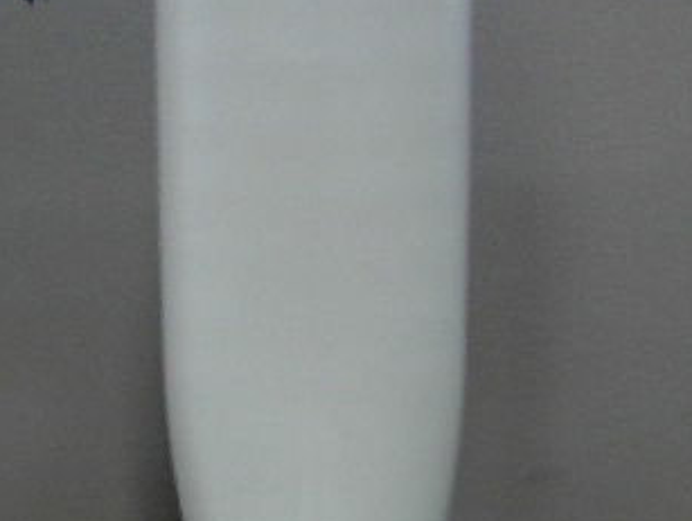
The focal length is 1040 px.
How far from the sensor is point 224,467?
0.412 feet

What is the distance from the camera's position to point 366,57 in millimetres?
127

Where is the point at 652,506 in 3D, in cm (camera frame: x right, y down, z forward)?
(9.4, 7.6, 33.2)

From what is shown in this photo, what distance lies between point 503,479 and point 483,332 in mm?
46

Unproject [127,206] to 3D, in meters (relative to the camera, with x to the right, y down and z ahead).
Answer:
(-0.069, -0.017, 0.327)

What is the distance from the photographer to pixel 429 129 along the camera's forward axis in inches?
5.08

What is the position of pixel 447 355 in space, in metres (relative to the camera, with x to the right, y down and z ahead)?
(0.012, 0.012, 0.130)

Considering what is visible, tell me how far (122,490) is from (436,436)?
21.7 centimetres

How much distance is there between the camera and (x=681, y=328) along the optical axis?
1.099 feet

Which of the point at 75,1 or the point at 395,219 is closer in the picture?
the point at 395,219

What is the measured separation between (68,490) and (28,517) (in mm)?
16

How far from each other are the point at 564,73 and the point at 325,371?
0.234 meters

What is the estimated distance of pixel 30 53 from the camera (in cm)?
32.8

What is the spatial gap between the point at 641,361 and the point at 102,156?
0.590 feet

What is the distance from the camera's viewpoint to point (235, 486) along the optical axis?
12.5 cm

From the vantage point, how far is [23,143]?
0.327m

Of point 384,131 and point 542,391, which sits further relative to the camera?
point 542,391

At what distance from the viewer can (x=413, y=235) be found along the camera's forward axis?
0.128 m

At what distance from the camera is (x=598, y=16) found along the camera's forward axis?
33.8cm

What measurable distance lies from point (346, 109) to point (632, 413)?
0.234m
